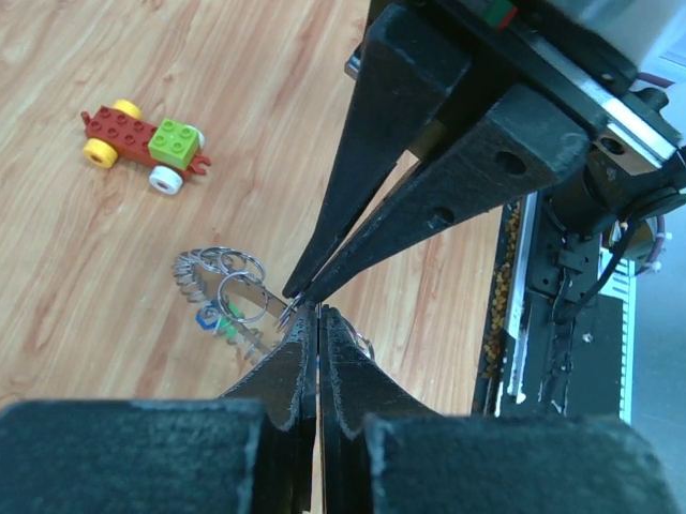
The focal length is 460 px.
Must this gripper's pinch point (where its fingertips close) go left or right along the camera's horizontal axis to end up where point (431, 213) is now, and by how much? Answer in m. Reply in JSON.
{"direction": "right", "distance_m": 0.034}

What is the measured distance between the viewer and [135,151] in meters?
0.399

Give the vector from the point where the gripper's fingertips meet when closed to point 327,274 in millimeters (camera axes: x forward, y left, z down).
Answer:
(18, -2, -13)

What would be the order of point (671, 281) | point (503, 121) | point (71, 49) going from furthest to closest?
point (671, 281)
point (71, 49)
point (503, 121)

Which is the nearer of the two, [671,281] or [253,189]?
[253,189]

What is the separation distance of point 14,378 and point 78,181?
175mm

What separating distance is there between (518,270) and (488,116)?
40.0 centimetres

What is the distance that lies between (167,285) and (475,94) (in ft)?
1.114

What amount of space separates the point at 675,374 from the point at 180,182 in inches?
20.05

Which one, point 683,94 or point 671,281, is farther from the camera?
point 671,281

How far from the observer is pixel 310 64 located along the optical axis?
50.9cm

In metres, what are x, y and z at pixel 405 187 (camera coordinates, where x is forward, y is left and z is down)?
(0.134, -0.018, -0.020)

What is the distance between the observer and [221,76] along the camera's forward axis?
480 millimetres

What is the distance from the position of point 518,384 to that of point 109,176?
419 millimetres

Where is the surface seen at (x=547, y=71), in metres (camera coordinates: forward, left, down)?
(0.099, -0.043, -0.039)

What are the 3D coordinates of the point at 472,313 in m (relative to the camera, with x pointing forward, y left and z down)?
(0.442, -0.121, 0.053)

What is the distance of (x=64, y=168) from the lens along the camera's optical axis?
1.341 feet

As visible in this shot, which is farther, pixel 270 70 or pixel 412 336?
pixel 270 70

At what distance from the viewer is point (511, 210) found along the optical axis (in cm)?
51.5

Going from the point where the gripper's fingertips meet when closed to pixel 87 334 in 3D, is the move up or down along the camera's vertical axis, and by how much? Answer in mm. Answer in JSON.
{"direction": "down", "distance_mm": 44}

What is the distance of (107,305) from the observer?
1.227 ft

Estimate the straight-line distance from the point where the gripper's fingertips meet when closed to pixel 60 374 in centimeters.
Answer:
30.0

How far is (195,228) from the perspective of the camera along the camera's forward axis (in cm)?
41.4

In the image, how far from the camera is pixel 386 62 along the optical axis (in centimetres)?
10.2

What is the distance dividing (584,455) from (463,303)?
422 millimetres

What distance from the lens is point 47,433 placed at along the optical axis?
0.032 m

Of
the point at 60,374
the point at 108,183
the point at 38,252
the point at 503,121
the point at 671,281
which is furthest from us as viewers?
the point at 671,281
